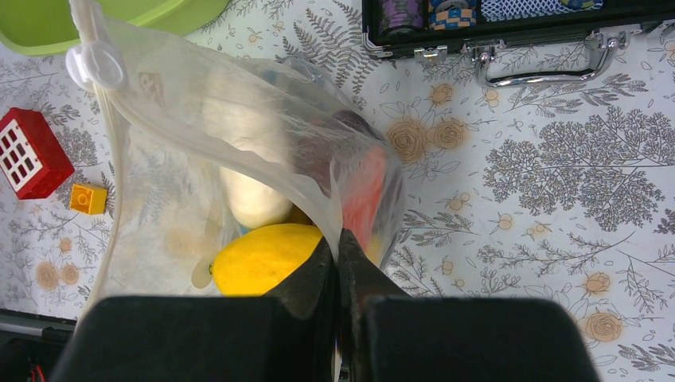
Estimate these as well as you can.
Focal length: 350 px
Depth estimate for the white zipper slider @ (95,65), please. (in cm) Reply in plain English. The white zipper slider @ (95,65) appears at a camera distance of 11.6 cm.
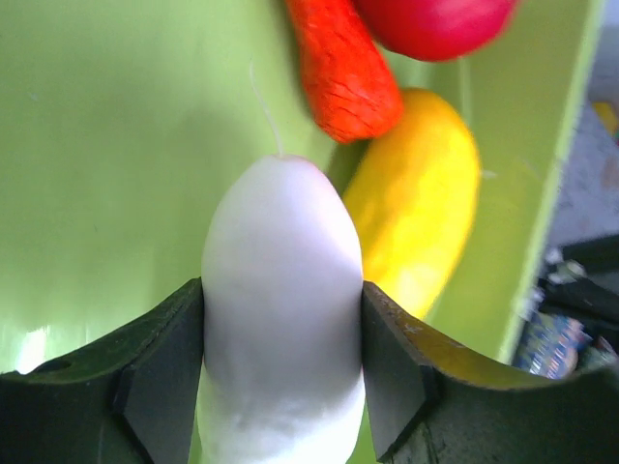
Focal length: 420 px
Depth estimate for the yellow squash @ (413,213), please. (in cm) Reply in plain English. The yellow squash @ (413,213) appears at a camera distance of 18.9 cm.
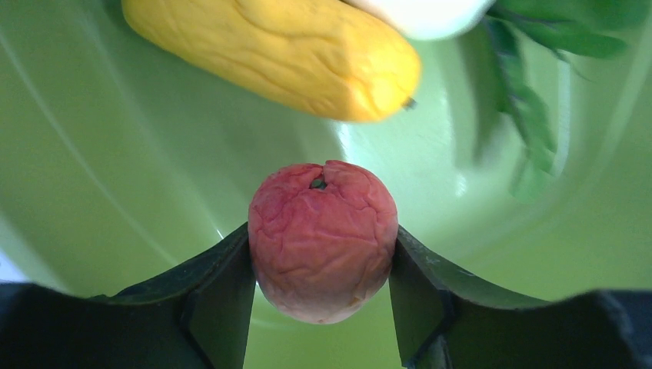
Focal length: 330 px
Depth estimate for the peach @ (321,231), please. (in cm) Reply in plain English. The peach @ (321,231) appears at a camera distance of 10.5 cm.
